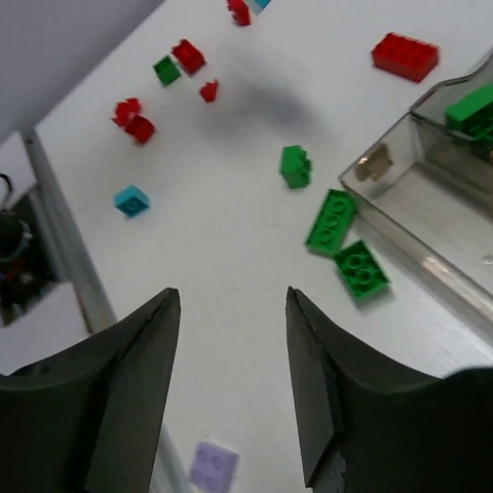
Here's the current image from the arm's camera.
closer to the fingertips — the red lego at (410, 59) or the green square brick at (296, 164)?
The green square brick.
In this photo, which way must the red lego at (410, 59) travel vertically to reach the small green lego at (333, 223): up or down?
Down.
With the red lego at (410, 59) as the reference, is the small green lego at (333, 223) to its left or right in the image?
Left.
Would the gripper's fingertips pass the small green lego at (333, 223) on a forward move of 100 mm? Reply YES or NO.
NO.
